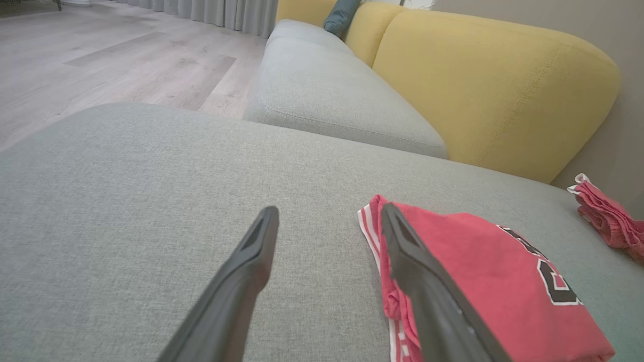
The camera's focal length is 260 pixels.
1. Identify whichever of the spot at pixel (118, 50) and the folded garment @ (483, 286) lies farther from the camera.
spot at pixel (118, 50)
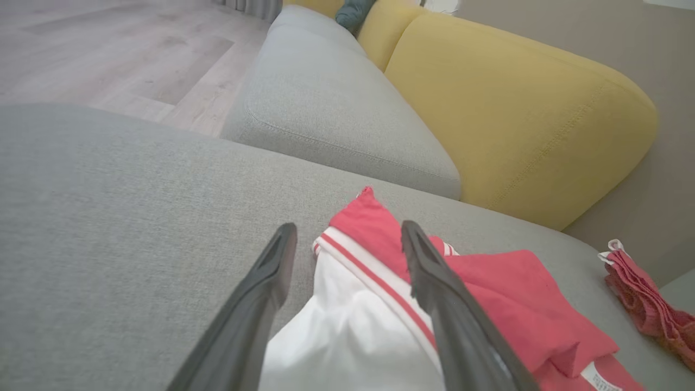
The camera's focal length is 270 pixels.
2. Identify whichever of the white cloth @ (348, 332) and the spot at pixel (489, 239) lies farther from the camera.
spot at pixel (489, 239)
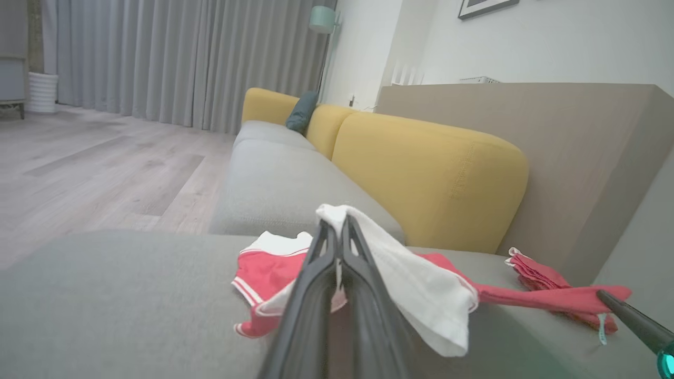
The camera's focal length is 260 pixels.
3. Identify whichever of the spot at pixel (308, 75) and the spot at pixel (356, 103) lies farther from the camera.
spot at pixel (308, 75)
